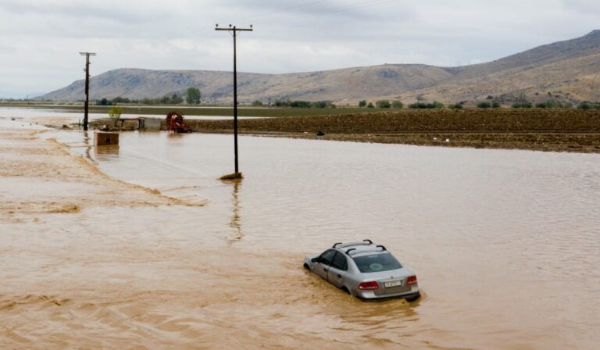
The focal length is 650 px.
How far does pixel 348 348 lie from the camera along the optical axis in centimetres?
1419

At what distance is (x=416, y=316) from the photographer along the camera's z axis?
16359 millimetres

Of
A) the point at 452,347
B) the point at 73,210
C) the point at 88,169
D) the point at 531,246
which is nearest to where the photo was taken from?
the point at 452,347

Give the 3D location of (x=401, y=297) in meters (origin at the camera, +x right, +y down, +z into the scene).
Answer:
(2.62, 3.16, 16.84)

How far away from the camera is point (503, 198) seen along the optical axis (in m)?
36.1

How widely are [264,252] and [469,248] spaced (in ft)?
24.8

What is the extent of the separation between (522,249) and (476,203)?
1044 centimetres

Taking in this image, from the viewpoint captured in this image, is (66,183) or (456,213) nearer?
(456,213)

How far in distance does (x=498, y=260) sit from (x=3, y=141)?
195 ft

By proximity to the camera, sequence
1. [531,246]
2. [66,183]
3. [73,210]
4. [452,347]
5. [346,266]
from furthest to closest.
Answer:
[66,183] > [73,210] > [531,246] > [346,266] > [452,347]

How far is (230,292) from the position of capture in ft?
59.2

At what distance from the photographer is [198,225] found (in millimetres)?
27328

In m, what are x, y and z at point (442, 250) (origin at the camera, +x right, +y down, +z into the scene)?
(5.17, 2.73, 23.59)

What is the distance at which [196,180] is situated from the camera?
140 feet

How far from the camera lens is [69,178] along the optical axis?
132 ft

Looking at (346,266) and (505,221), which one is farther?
(505,221)

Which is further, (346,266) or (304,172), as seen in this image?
(304,172)

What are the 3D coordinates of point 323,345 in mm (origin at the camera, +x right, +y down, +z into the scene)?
(523, 3745, 14281)

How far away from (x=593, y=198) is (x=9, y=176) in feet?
114

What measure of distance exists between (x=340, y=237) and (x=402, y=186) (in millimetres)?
16430

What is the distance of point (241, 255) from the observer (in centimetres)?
2242

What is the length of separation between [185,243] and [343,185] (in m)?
18.6

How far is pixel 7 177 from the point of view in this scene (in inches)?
1558
